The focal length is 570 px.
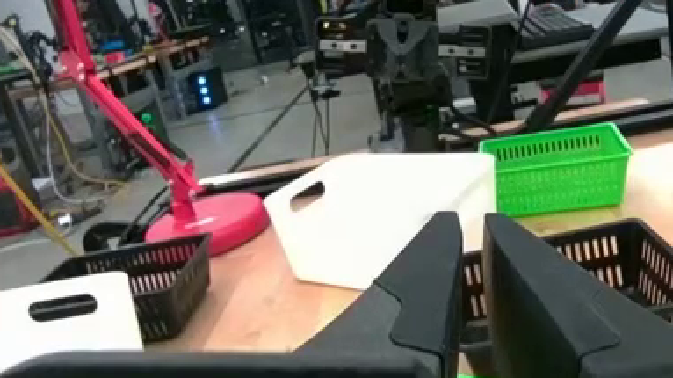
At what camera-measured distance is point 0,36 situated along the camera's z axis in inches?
149.47

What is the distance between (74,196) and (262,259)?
3807 millimetres

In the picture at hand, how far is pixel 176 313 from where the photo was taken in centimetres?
51.4

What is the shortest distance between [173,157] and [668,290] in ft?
1.818

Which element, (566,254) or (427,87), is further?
(427,87)

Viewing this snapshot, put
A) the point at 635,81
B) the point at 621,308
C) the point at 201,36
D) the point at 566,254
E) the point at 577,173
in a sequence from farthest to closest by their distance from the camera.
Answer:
the point at 201,36 → the point at 635,81 → the point at 577,173 → the point at 566,254 → the point at 621,308

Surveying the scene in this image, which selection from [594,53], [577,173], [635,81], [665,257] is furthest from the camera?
[635,81]

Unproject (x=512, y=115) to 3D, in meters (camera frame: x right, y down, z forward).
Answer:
(0.299, -0.125, 0.932)

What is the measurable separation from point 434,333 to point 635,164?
0.656 metres

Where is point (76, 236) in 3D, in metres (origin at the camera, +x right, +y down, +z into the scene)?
(-1.449, 0.258, 3.457)

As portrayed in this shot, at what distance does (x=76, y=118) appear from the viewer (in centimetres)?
438.7

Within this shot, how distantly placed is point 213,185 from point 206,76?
14.618 ft

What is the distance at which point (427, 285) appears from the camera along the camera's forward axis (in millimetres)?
75

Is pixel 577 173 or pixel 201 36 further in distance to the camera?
pixel 201 36

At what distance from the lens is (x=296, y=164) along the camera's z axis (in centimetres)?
94.9

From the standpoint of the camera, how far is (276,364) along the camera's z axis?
0.037 meters

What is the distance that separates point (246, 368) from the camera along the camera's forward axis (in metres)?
0.037

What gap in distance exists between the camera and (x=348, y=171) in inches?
24.19

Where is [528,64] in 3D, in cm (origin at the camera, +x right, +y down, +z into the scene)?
(37.7, -24.5, 106.9)

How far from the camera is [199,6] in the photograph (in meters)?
4.881

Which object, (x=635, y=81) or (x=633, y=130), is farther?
(x=635, y=81)

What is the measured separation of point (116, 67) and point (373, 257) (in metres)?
4.478

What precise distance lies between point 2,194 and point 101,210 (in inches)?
21.59
